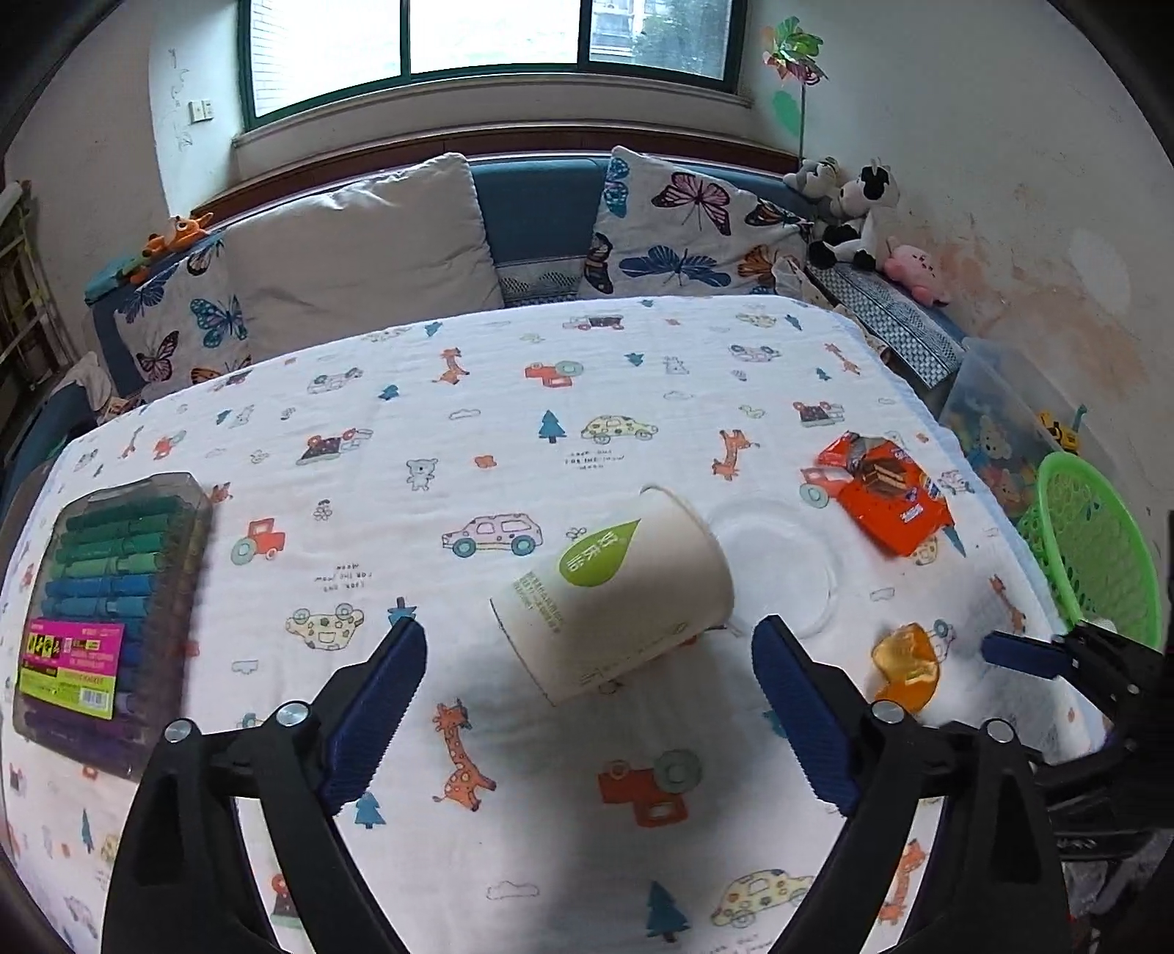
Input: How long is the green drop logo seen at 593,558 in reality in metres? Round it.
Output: 0.03 metres.
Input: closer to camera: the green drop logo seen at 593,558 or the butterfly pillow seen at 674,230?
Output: The green drop logo.
